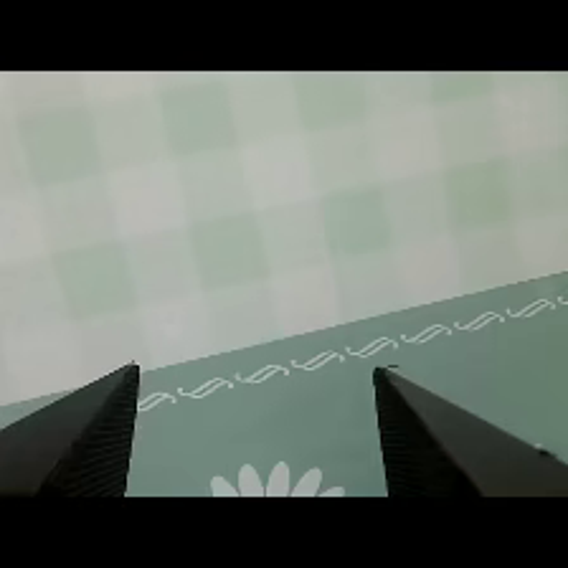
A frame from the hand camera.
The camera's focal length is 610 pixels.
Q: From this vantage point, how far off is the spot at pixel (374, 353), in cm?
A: Around 37.4 centimeters
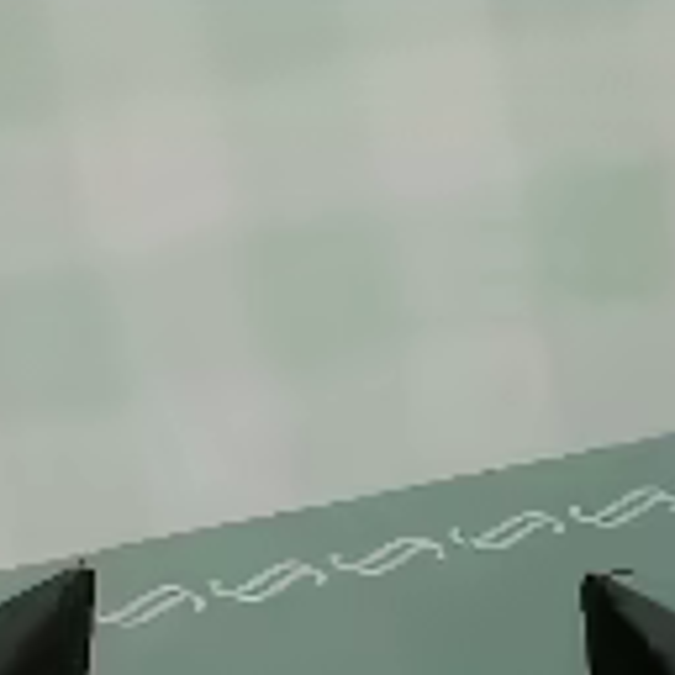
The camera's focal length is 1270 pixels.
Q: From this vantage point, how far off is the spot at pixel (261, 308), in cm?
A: Around 34.8 centimeters
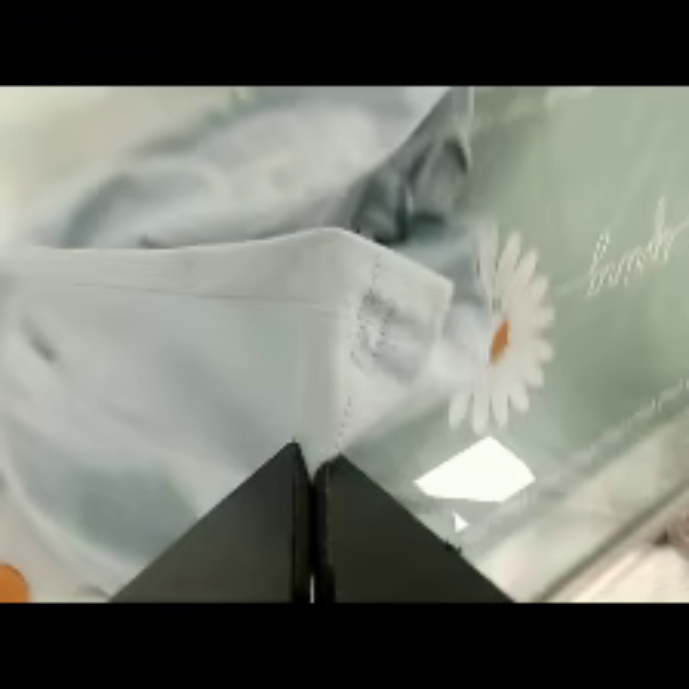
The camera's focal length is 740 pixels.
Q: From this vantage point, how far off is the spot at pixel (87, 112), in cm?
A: Around 30.4 centimeters
